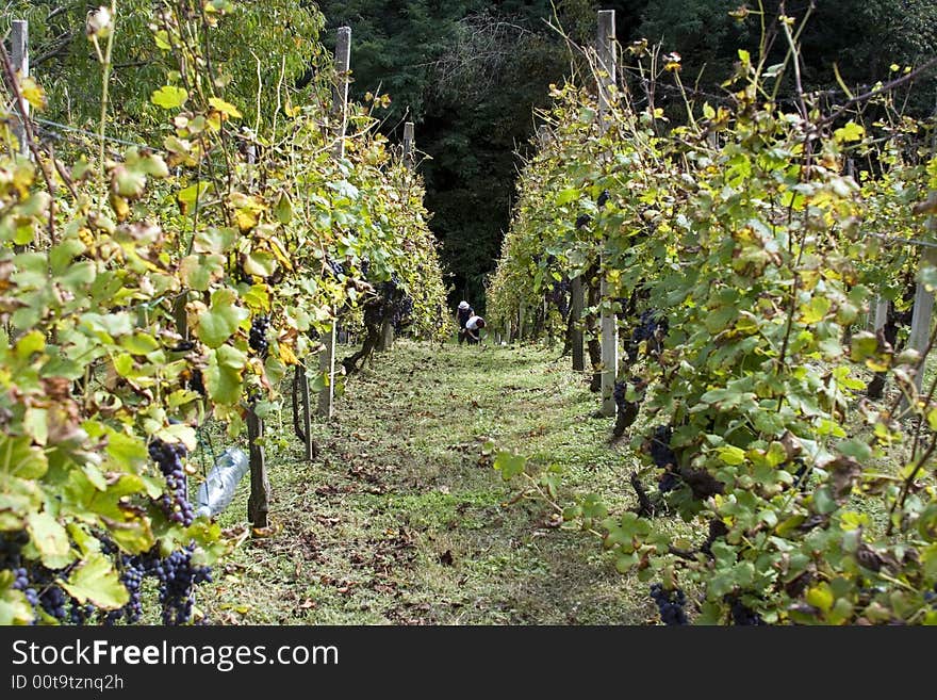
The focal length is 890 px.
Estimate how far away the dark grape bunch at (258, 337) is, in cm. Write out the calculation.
Edge pixels: (260, 316), (260, 357)
True size ≈ 11.1 cm
Size in the image = 357 - 316 = 41 px
Depth = focal length × true size / size in the image = 890 × 11.1 / 41 = 241.0 cm
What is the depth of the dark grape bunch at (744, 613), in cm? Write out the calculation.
Edge pixels: (731, 599), (763, 625)
True size ≈ 7.8 cm
Size in the image = √((763 - 731)² + (625 - 599)²) = 41 px
Depth = focal length × true size / size in the image = 890 × 7.8 / 41 = 169.3 cm
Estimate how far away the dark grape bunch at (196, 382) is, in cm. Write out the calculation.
Edge pixels: (195, 368), (200, 395)
True size ≈ 6.6 cm
Size in the image = √((200 - 195)² + (395 - 368)²) = 27 px
Depth = focal length × true size / size in the image = 890 × 6.6 / 27 = 217.6 cm
